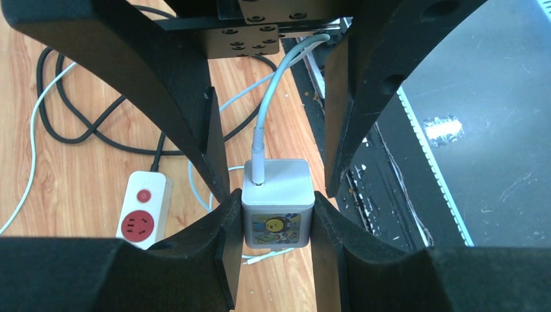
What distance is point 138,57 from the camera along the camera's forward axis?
0.073 metres

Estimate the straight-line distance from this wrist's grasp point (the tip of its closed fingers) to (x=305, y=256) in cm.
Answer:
23.8

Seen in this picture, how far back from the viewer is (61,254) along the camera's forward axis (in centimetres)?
3.3

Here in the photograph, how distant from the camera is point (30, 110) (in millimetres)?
387

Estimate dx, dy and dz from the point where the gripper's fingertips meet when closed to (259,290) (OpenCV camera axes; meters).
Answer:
(-0.025, 0.144, 0.194)

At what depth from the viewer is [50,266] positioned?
0.104 ft

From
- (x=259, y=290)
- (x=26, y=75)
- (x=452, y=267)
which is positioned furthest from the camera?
(x=26, y=75)

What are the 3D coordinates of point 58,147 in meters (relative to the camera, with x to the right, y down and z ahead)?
(-0.300, -0.015, 0.375)

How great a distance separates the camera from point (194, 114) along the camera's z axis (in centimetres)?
11.2

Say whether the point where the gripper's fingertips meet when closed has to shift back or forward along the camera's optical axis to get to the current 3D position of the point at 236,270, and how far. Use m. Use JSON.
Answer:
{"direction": "back", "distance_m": 0.041}

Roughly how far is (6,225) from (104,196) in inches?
4.53

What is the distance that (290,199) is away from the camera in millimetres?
119

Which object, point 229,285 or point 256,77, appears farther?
point 256,77

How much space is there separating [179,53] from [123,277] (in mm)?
86

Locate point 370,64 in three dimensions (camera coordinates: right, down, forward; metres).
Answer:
(0.027, -0.028, 0.083)

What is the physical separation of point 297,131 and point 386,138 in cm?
13.2

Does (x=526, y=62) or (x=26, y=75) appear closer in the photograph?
(x=26, y=75)

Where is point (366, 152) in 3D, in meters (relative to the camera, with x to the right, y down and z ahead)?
(0.125, -0.009, 0.408)

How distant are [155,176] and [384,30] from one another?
33.4 centimetres

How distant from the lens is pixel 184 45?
10.9 cm

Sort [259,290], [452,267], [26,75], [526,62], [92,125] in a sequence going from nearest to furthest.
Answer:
[452,267], [259,290], [92,125], [26,75], [526,62]

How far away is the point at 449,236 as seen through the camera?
0.377 m

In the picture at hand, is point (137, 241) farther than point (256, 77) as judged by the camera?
No

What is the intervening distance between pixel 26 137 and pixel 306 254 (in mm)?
407

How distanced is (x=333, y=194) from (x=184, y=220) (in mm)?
264

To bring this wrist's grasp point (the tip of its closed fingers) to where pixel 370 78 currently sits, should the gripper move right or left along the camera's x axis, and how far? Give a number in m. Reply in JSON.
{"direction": "right", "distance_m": 0.030}

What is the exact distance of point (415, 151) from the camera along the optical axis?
1.346ft
